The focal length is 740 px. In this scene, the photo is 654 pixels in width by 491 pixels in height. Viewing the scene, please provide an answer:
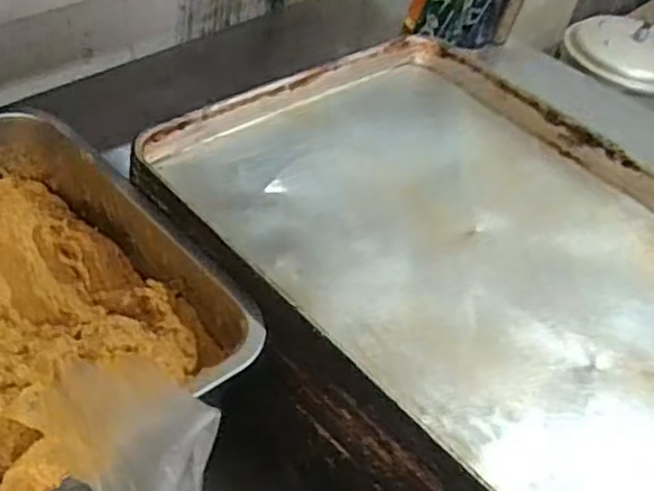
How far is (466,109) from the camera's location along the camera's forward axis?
80.8 centimetres

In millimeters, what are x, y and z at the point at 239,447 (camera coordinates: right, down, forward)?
(-73, 169, 600)

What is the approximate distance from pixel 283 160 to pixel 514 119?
0.263 meters

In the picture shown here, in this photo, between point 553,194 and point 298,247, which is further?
point 553,194

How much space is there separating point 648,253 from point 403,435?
1.055 feet

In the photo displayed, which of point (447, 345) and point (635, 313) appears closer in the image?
point (447, 345)

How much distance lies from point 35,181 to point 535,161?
1.581 feet

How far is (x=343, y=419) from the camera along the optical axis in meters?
0.519

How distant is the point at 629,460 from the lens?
532 millimetres

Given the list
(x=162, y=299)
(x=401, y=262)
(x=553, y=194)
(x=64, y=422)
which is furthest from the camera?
(x=553, y=194)

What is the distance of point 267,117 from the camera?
71.6cm

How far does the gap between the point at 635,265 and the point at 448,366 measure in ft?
0.720

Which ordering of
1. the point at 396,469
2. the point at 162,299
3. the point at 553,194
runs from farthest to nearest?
1. the point at 553,194
2. the point at 162,299
3. the point at 396,469

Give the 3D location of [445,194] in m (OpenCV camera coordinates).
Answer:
(0.101, -0.043, 0.695)

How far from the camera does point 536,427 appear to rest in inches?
20.87

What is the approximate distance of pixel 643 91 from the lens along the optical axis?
1.737 meters

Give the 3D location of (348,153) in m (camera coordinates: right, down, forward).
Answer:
(0.016, -0.083, 0.703)

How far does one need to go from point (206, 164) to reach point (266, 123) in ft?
0.284

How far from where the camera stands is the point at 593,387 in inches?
22.61

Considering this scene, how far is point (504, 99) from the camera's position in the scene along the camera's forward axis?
0.808 meters

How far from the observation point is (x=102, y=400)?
0.433 metres

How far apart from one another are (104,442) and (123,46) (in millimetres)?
774

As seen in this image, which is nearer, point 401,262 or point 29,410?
point 29,410
